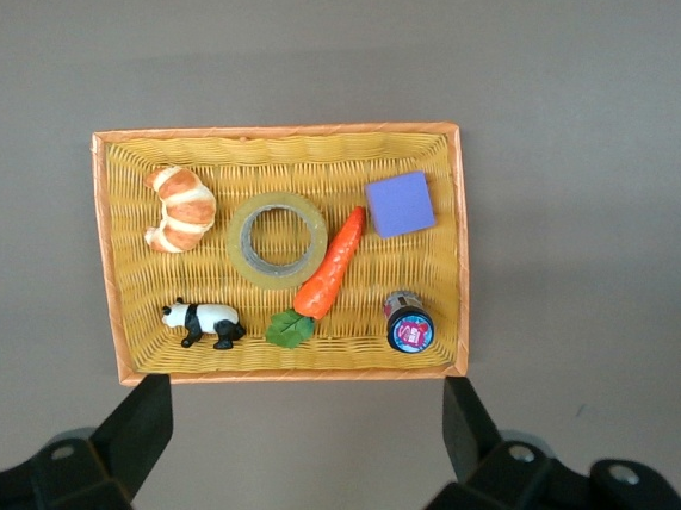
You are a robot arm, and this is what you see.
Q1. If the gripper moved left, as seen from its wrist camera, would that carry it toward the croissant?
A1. yes

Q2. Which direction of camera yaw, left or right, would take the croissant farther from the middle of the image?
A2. right

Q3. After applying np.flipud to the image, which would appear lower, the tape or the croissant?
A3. the croissant

